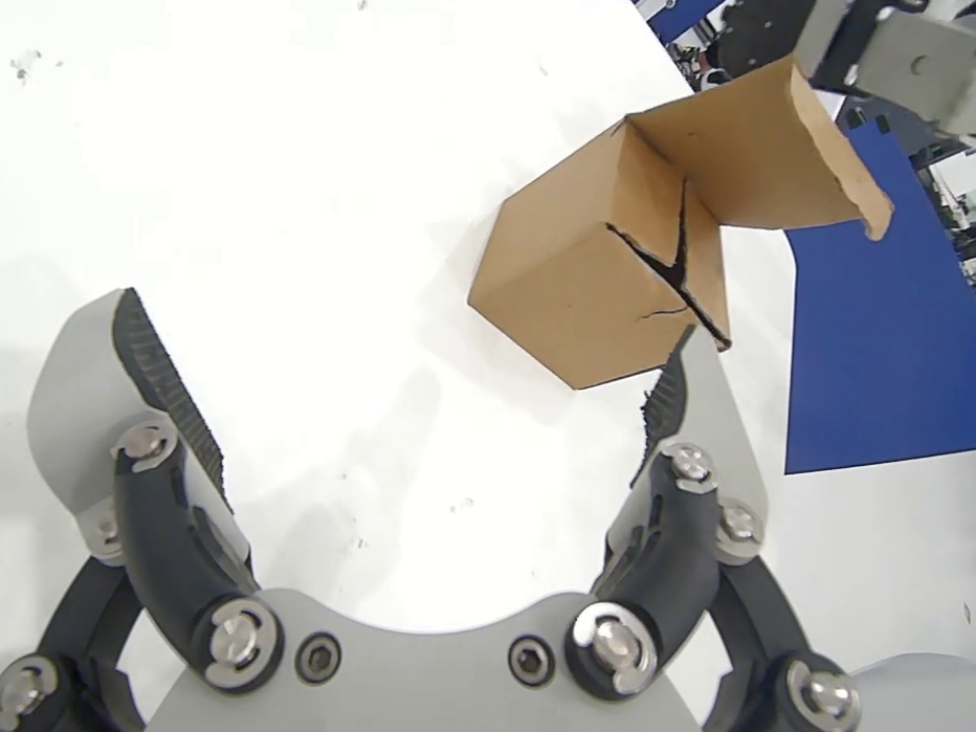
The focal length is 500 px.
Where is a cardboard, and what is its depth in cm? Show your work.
Pixel: (604, 257)
Opposite edges: (515, 341), (833, 123)
Apparent size = sqrt((833 - 515)^2 + (341 - 123)^2) = 386 px
Physical size: about 15.6 cm
Distance from the camera = focal length * physical size / apparent size = 500 * 15.6 / 386 = 20.2 cm
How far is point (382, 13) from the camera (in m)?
0.281
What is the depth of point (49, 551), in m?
0.121
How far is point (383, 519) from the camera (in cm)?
17.8
